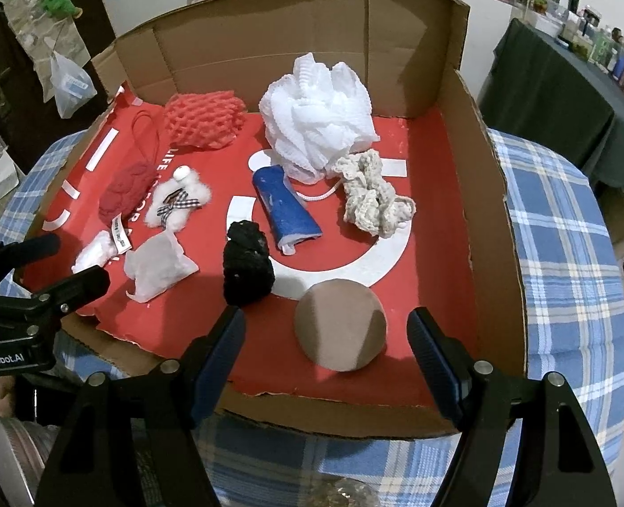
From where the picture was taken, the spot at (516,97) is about 25.3 in away.
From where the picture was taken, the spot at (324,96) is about 6.9 in away.
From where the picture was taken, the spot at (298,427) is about 4.0 in away.
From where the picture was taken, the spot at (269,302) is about 6.7 in away.
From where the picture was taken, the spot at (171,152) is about 10.1 in away.
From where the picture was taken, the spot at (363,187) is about 7.2 in away.
